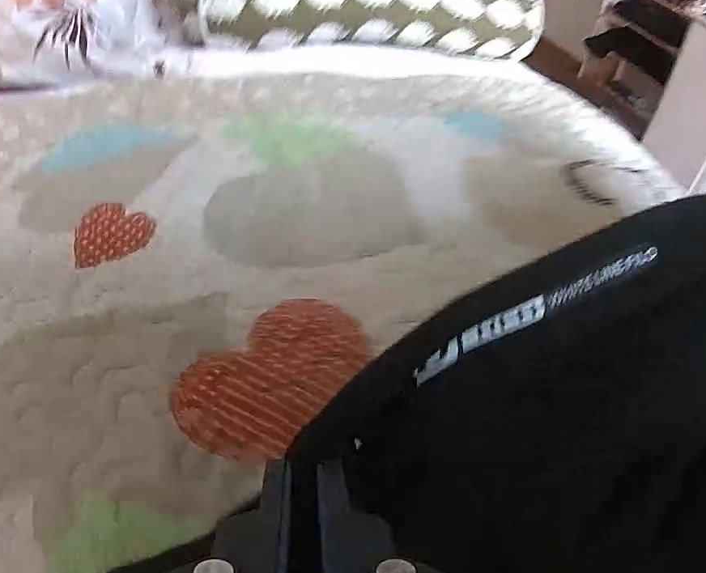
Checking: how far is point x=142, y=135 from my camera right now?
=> ~0.314 meters.
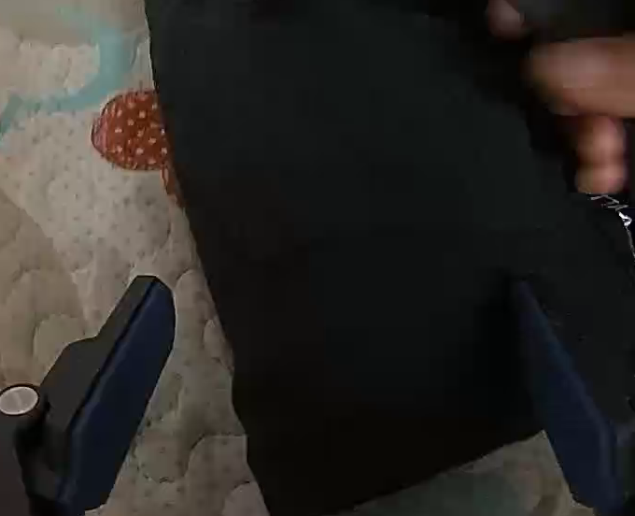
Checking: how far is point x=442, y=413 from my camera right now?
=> ~0.132 meters.
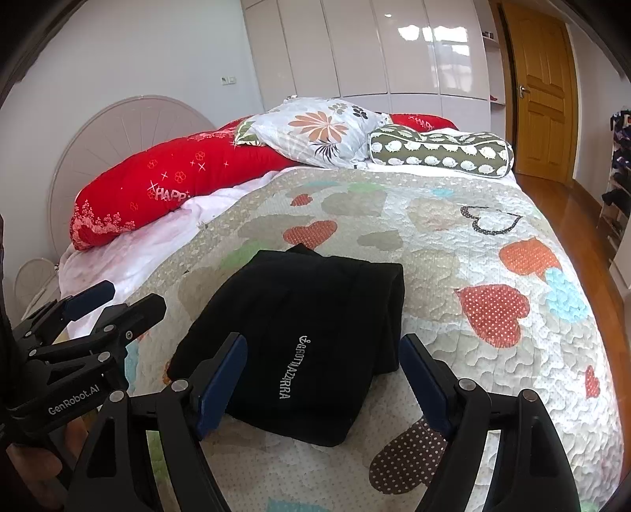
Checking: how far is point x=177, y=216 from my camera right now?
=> ~0.671 meters.
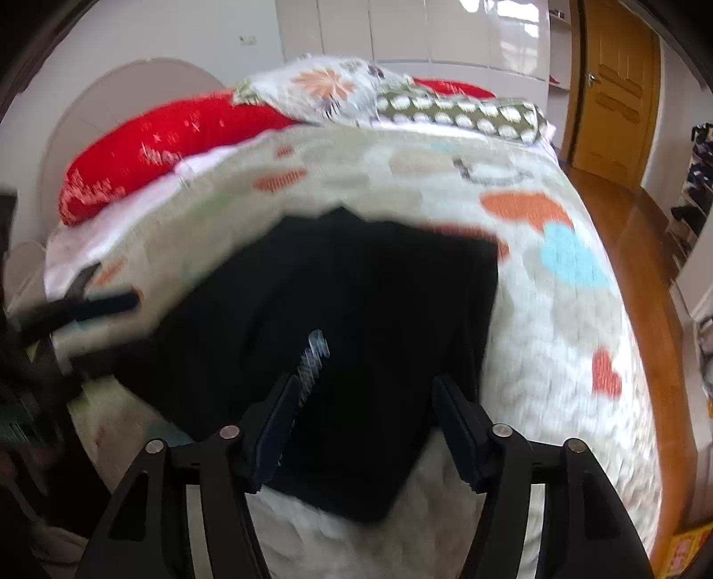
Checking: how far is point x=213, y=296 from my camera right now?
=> ~0.165 meters.
